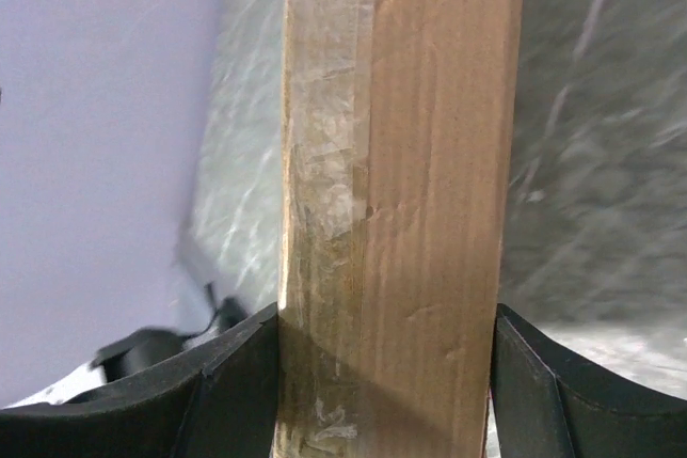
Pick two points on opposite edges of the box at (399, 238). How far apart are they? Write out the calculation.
True span ≈ 5.8 cm
Opposite edges: (283, 235), (500, 242)
Span in the image = sqrt((500 - 283)^2 + (242 - 235)^2) = 217 px
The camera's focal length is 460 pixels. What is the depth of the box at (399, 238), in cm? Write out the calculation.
Distance from the camera = focal length * true span / span in the image = 460 * 5.8 / 217 = 12.3 cm
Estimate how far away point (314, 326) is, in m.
0.126
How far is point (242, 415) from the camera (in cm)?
10.3
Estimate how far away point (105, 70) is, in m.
0.550
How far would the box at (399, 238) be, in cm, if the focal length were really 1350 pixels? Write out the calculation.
Distance from the camera = focal length * true span / span in the image = 1350 * 5.8 / 217 = 36.1 cm
